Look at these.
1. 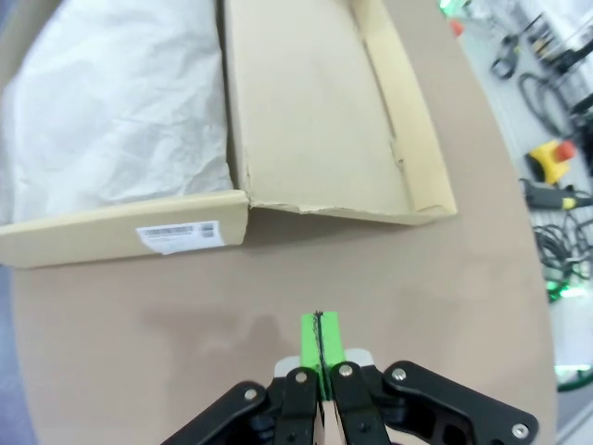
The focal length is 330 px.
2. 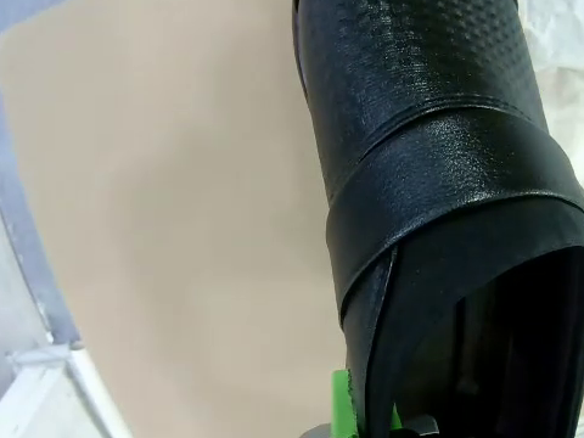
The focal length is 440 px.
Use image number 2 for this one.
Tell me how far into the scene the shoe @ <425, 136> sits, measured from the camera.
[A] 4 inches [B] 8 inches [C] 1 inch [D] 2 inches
[A] 4 inches
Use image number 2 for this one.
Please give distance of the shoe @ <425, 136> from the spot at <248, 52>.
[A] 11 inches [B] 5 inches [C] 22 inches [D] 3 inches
[A] 11 inches
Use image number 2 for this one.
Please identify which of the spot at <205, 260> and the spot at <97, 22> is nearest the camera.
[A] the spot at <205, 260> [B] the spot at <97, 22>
[B] the spot at <97, 22>
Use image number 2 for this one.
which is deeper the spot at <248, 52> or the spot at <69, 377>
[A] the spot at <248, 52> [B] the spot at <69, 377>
[B] the spot at <69, 377>
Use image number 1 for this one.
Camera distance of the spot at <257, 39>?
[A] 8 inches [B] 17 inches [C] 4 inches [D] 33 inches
[A] 8 inches
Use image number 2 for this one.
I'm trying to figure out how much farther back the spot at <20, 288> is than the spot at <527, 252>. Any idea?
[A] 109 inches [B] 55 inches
[B] 55 inches
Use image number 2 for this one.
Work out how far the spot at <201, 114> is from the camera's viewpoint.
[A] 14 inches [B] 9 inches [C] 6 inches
[A] 14 inches
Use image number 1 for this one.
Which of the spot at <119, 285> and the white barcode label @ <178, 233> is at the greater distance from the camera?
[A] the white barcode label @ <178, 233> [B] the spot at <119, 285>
[B] the spot at <119, 285>
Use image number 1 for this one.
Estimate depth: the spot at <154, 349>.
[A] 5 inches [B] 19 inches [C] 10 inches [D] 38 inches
[C] 10 inches
